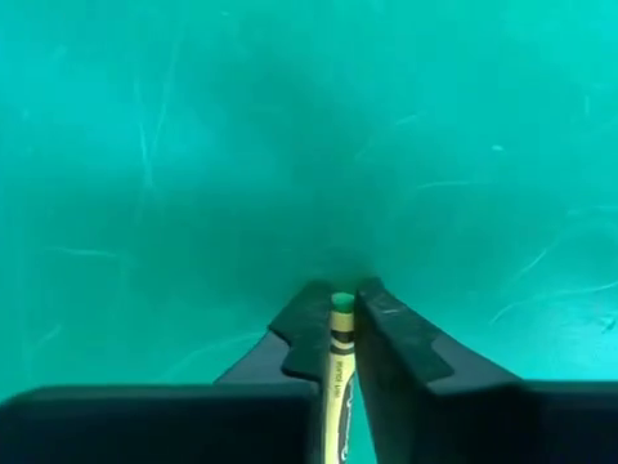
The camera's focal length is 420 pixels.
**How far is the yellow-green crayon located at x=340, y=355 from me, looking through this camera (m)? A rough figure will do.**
0.10 m

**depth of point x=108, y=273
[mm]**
105 mm

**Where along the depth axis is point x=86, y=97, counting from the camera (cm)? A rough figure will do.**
10 cm

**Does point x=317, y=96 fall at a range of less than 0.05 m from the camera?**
no

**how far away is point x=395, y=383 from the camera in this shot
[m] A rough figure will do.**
0.07 m

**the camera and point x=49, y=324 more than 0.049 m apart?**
yes

